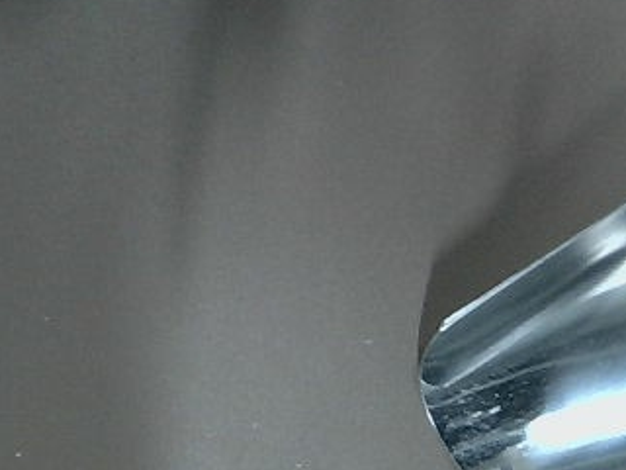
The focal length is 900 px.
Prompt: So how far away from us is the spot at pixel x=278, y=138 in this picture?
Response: 26.7 centimetres

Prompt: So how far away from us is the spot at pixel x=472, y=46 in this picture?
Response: 26.8 centimetres

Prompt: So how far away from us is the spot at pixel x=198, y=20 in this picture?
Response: 26.4 centimetres

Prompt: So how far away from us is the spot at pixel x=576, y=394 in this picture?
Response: 26.0 centimetres

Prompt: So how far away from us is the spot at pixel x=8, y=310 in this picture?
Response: 26.9 centimetres

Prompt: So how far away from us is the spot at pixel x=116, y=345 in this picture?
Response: 27.1 centimetres

